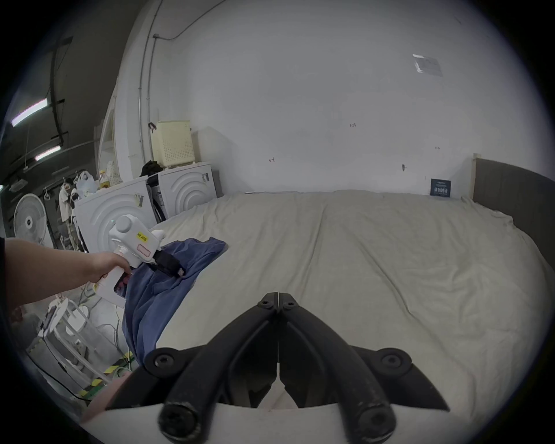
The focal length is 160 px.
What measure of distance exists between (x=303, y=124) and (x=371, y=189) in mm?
666

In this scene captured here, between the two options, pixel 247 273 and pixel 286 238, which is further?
pixel 286 238

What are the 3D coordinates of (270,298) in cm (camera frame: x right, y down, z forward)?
(-0.4, 5.1, 10.3)

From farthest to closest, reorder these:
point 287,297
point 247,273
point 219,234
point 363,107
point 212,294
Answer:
point 363,107, point 219,234, point 247,273, point 212,294, point 287,297

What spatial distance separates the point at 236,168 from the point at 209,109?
0.734 meters

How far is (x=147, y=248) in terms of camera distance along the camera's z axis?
1.000ft

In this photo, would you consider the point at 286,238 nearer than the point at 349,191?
Yes

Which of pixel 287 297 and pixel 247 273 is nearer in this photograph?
pixel 287 297

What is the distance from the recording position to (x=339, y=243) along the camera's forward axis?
444 millimetres

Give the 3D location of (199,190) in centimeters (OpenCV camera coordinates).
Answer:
(-68.0, -28.1, 131.7)

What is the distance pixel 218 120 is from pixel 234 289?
1.590 m

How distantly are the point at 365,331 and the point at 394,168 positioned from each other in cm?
106.9

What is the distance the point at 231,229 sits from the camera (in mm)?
638

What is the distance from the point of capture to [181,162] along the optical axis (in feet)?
4.442

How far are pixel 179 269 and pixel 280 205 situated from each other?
594mm

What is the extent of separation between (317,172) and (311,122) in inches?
14.56

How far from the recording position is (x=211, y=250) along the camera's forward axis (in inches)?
19.03

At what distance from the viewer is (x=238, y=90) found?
3.680 feet

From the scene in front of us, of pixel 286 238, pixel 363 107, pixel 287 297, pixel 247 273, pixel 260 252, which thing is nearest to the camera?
pixel 287 297

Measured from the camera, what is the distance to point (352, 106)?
0.843 metres

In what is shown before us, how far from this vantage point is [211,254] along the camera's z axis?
1.522 ft

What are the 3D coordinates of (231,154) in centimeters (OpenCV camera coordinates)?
(-43.3, -63.9, 142.2)

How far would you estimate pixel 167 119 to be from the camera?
1.563 metres
